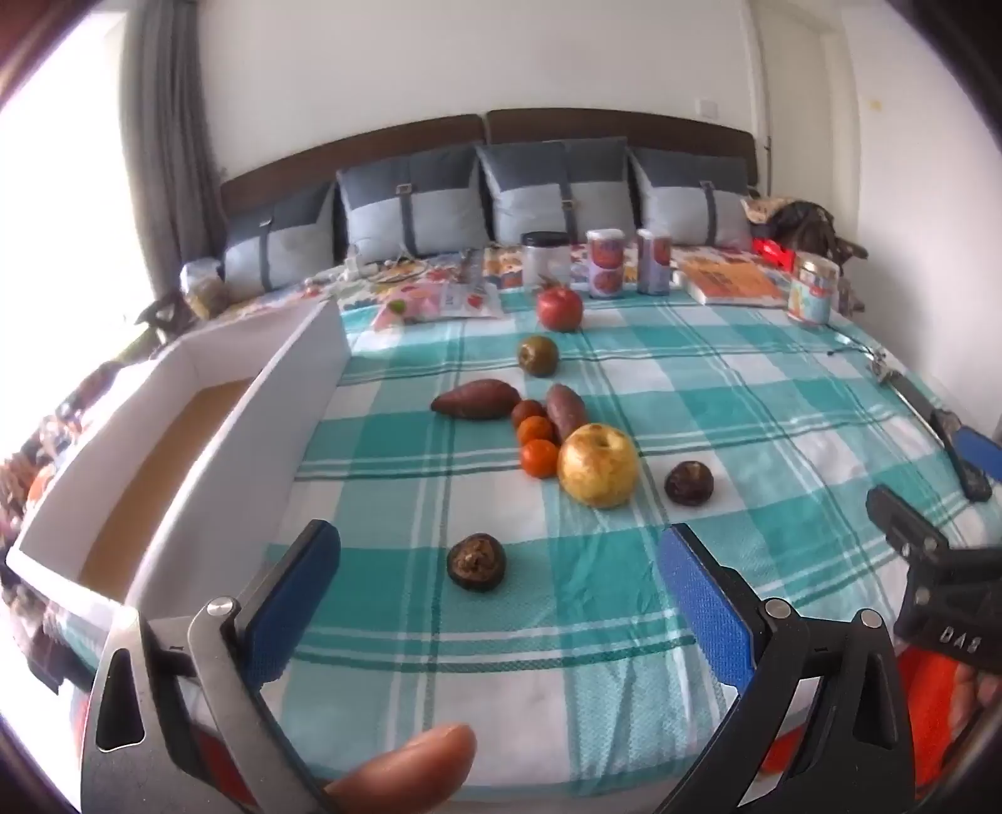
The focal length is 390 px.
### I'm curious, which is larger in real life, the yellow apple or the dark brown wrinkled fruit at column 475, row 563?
The yellow apple

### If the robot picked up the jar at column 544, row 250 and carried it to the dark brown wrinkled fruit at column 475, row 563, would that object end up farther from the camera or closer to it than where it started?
Closer

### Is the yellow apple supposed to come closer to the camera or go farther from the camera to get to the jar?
Farther

